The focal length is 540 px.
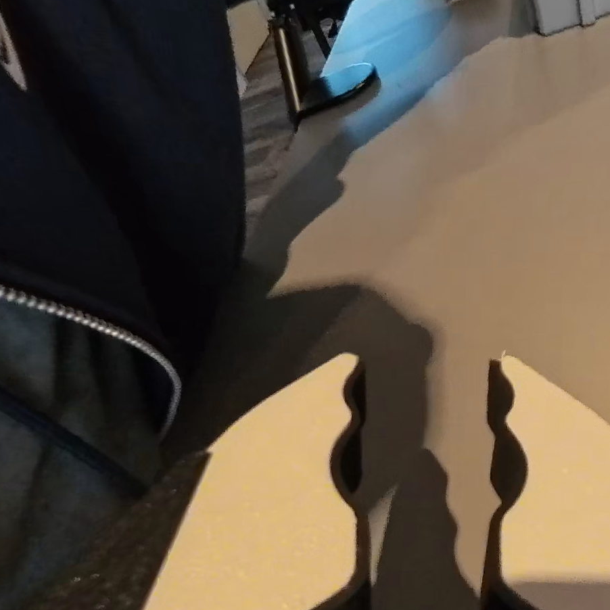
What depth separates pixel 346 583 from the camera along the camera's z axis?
0.220 feet

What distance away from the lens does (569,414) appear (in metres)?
0.095

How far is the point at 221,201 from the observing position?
30.9cm

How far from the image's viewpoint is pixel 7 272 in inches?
7.70

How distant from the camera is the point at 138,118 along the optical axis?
0.872 ft

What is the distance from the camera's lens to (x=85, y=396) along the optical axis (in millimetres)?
243

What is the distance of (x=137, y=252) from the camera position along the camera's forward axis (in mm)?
287

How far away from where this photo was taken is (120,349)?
0.269 meters

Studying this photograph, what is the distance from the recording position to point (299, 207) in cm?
39.3
